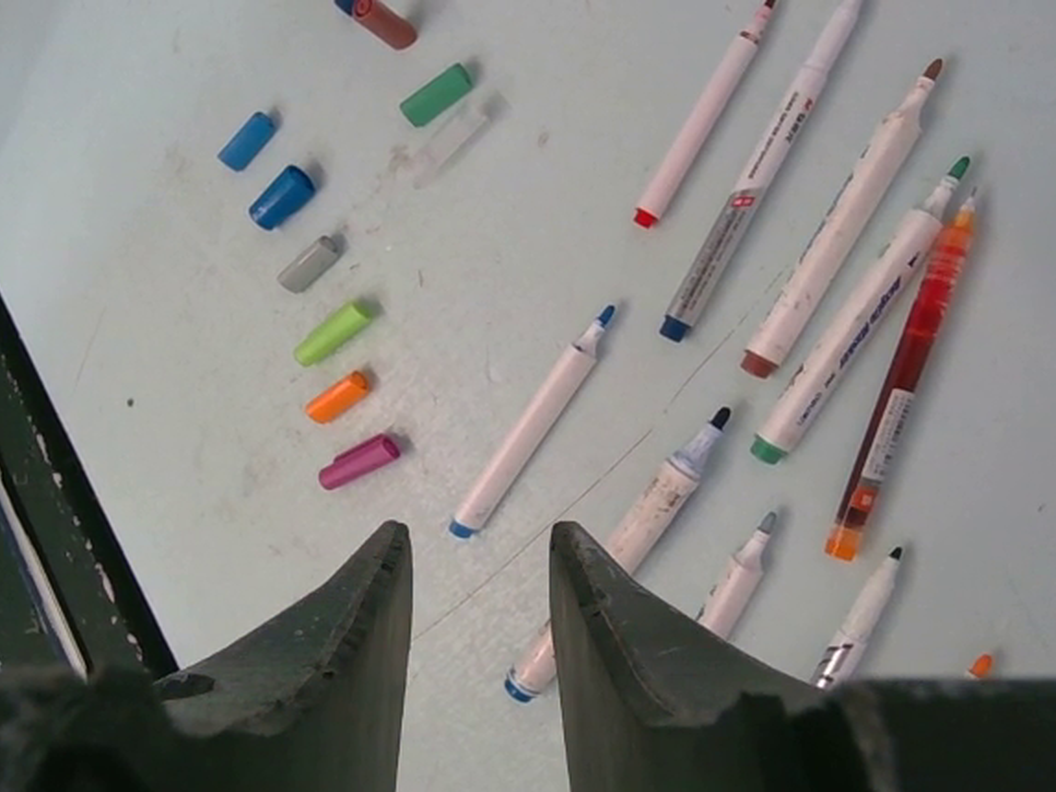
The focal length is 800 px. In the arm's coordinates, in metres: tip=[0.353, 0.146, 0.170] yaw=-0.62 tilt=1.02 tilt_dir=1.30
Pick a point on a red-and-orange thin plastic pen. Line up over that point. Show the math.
Red-and-orange thin plastic pen: pixel (874, 459)
Going straight down, the gripper lands at: (697, 505)
Offset right in the image ≈ 0.059 m
Offset up in the image ≈ 0.016 m
Image right, in the arm's axes = (cos(yaw), sin(yaw)) = (cos(-0.62), sin(-0.62)) = (0.814, -0.581)
Image up, in the arm's axes = (-sin(yaw), cos(yaw)) = (0.581, 0.814)
Move = offset right × image right + offset up × image up = 0.059 × (0.814, -0.581) + 0.016 × (0.581, 0.814) = (0.057, -0.021) m
New position = tip + move = (0.353, 0.146) + (0.057, -0.021) = (0.410, 0.125) m
Length of the move = √(0.057² + (-0.021)²) = 0.061 m
Lined up before moving (within 0.02 m)? 0.061 ≥ 0.02, so no
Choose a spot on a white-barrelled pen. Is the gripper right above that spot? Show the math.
White-barrelled pen: pixel (575, 360)
Going straight down, the gripper lands at: (697, 505)
Offset right in the image ≈ -0.042 m
Offset up in the image ≈ 0.056 m
Image right, in the arm's axes = (cos(yaw), sin(yaw)) = (cos(-0.62), sin(-0.62)) = (0.814, -0.581)
Image up, in the arm's axes = (-sin(yaw), cos(yaw)) = (0.581, 0.814)
Move = offset right × image right + offset up × image up = -0.042 × (0.814, -0.581) + 0.056 × (0.581, 0.814) = (-0.002, 0.070) m
New position = tip + move = (0.353, 0.146) + (-0.002, 0.070) = (0.351, 0.216) m
Length of the move = √((-0.002)² + 0.070²) = 0.070 m
Lined up (within 0.02 m)? 0.070 ≥ 0.02, so no
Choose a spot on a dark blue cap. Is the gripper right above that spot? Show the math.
Dark blue cap: pixel (288, 192)
Going straight down, the gripper lands at: (697, 505)
Offset right in the image ≈ -0.182 m
Offset up in the image ≈ 0.145 m
Image right, in the arm's axes = (cos(yaw), sin(yaw)) = (cos(-0.62), sin(-0.62)) = (0.814, -0.581)
Image up, in the arm's axes = (-sin(yaw), cos(yaw)) = (0.581, 0.814)
Move = offset right × image right + offset up × image up = -0.182 × (0.814, -0.581) + 0.145 × (0.581, 0.814) = (-0.064, 0.224) m
New position = tip + move = (0.353, 0.146) + (-0.064, 0.224) = (0.289, 0.370) m
Length of the move = √((-0.064)² + 0.224²) = 0.233 m
Lined up (within 0.02 m)? 0.233 ≥ 0.02, so no
